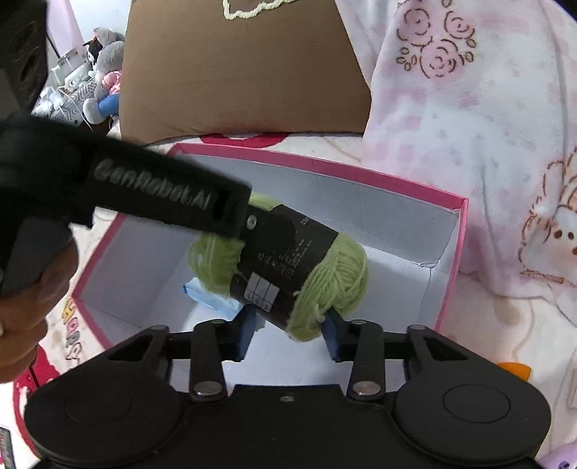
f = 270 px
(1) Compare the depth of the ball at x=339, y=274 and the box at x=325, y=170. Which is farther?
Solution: the box
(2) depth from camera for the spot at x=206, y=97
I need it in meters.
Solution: 0.351 meters
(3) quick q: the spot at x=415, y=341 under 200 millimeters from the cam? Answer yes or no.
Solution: yes
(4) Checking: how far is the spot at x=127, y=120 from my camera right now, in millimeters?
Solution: 465 millimeters
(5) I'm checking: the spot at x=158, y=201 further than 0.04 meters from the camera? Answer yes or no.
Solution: yes
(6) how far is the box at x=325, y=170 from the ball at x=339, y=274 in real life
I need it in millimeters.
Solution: 97 millimeters
